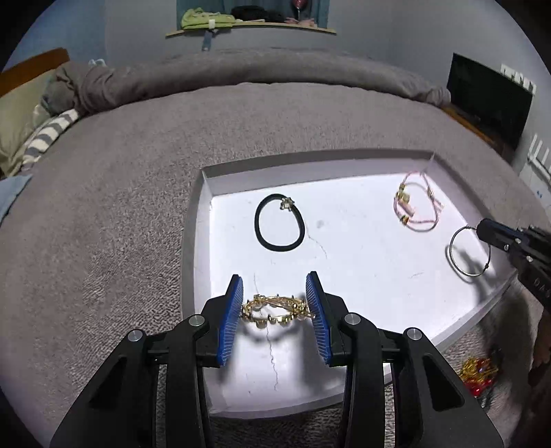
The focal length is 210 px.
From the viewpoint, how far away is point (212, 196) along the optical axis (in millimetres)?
197

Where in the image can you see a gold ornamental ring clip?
(276, 309)

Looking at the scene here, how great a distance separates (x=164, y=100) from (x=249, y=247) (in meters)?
0.549

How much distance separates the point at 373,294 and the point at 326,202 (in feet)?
0.309

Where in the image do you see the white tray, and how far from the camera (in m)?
(344, 262), 0.153 m

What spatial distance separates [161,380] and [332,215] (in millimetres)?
182

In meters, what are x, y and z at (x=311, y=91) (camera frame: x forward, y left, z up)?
(0.479, -0.097, 0.367)

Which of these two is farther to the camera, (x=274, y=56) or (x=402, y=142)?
(x=274, y=56)

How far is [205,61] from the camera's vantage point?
1.549 ft

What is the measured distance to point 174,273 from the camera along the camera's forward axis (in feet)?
0.469

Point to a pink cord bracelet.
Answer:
(417, 207)

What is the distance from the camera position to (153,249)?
15.6 cm

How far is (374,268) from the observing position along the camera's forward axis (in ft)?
0.489

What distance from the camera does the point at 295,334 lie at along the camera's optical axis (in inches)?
4.62

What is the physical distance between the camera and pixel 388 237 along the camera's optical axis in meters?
0.168

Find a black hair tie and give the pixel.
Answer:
(280, 224)

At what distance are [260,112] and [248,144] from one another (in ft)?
0.434

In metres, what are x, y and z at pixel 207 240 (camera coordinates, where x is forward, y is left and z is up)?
(0.160, 0.053, -0.010)

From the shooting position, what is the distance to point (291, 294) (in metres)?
0.137

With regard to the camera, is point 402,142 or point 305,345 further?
point 402,142

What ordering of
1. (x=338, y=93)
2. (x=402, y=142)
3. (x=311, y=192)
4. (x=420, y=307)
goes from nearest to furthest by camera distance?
(x=420, y=307)
(x=311, y=192)
(x=402, y=142)
(x=338, y=93)
